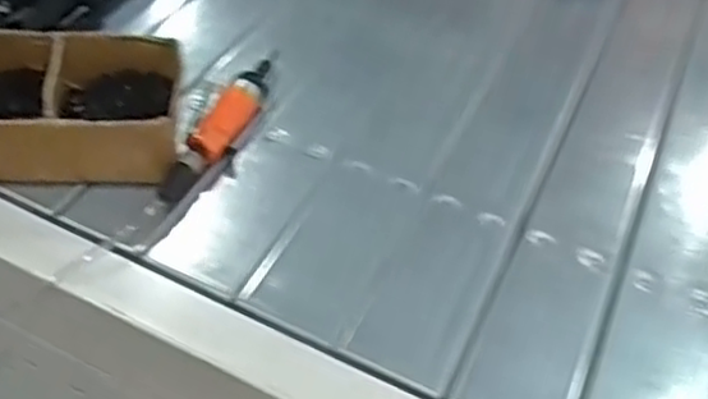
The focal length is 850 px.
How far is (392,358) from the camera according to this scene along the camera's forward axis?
0.756 metres

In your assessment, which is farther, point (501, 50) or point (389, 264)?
point (501, 50)

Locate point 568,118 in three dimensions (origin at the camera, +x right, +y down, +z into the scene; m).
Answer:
(0.254, -0.098, 1.072)

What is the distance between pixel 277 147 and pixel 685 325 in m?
0.439

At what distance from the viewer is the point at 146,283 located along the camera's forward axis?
2.507 feet

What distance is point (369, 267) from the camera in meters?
0.826

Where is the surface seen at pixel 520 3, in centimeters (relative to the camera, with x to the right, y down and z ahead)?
(25.1, -30.1, 135.8)

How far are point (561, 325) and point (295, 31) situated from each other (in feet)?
1.711

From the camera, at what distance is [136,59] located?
938mm

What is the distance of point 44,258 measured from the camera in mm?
841

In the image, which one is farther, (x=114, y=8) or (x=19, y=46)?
(x=114, y=8)

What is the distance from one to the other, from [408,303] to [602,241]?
236 mm

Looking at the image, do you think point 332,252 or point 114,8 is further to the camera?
point 114,8

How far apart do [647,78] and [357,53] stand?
0.375 meters

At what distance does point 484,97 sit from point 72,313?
582mm

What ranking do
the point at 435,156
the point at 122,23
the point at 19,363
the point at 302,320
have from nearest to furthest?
1. the point at 302,320
2. the point at 19,363
3. the point at 435,156
4. the point at 122,23

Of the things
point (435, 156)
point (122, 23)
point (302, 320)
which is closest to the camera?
point (302, 320)

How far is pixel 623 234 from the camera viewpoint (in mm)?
926

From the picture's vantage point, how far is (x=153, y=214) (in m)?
0.819

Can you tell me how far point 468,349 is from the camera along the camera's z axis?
2.539 ft

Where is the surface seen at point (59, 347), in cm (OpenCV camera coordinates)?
(-29.2, 14.7, 81.5)

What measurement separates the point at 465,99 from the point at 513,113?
59mm

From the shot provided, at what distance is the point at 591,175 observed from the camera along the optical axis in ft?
3.255
